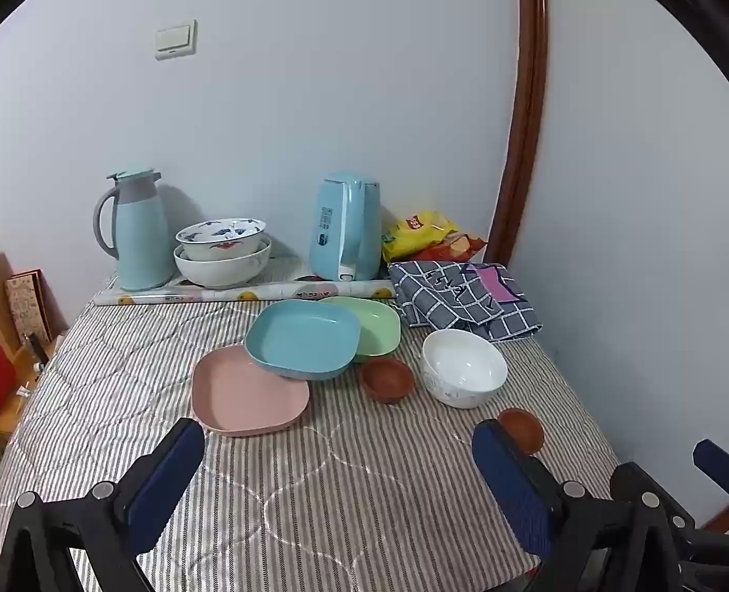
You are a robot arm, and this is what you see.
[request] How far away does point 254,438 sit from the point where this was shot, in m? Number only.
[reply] 0.321
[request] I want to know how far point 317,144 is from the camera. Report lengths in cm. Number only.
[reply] 62.8
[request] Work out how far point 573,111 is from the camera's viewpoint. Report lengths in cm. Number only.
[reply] 51.7
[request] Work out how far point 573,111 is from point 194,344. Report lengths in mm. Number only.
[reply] 887
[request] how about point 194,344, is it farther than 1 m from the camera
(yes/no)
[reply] No.
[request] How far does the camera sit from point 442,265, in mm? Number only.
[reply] 603
